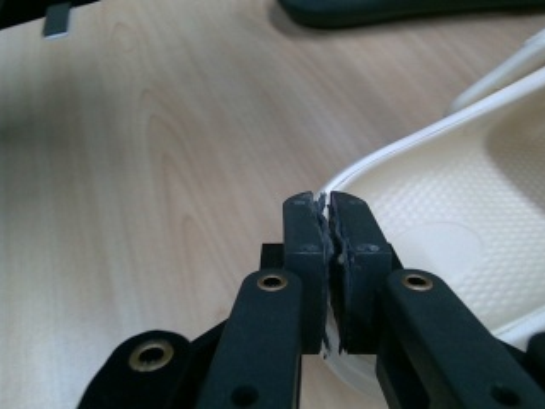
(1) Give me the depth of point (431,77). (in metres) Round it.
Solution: 0.25
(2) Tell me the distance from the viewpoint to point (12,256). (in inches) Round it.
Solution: 8
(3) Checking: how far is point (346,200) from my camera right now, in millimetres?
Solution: 98
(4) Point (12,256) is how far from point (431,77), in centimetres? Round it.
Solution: 28
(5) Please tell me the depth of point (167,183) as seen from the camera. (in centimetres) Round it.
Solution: 23
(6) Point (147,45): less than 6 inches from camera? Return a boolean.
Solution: false
